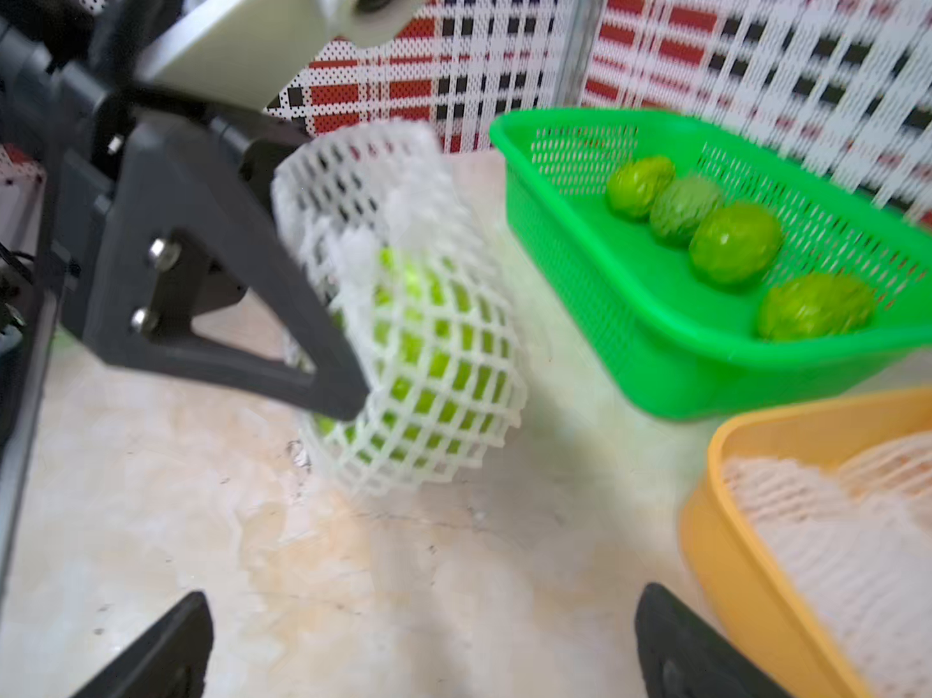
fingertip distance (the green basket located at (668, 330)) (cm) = 21.2
